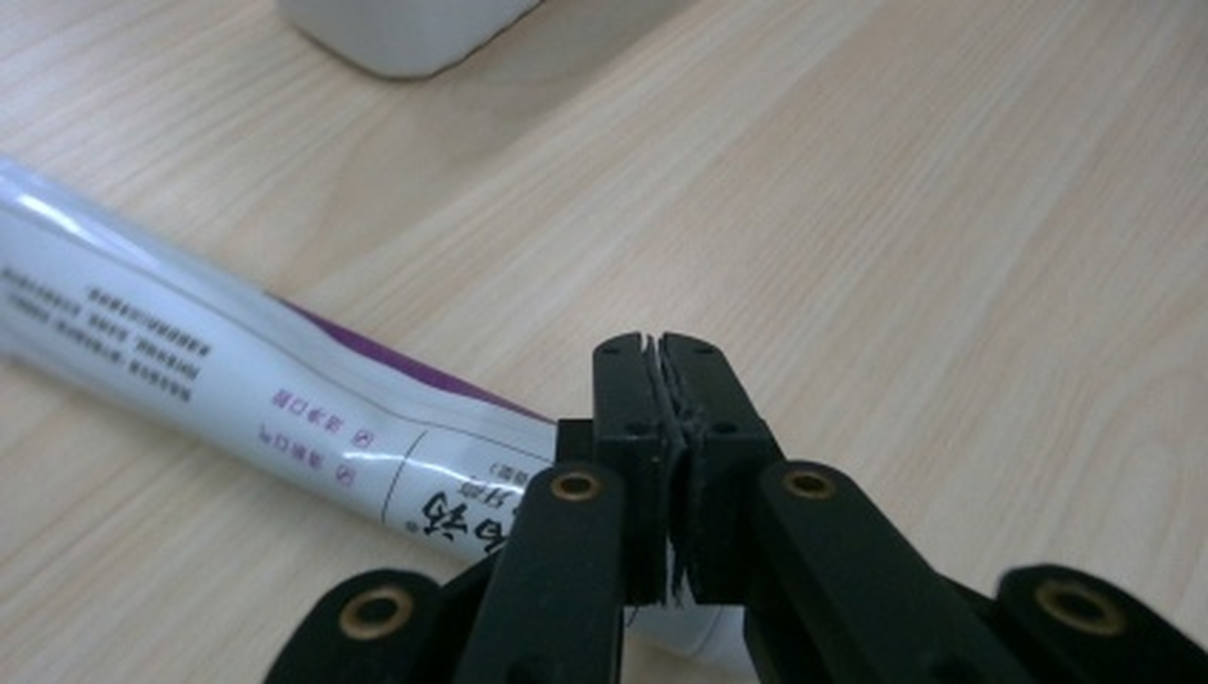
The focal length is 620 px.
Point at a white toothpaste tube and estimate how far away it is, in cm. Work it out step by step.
Position in the image: (141, 323)
Edges: (211, 442), (280, 301)
Size in pixels = sqrt((280 - 211)**2 + (442 - 301)**2) = 157 px
Physical size ~ 3.2 cm
Distance from the camera = focal length * physical size / size in pixels = 620 * 3.2 / 157 = 12.6 cm
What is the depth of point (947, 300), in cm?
15.8
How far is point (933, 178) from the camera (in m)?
0.177
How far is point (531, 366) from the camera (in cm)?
14.4
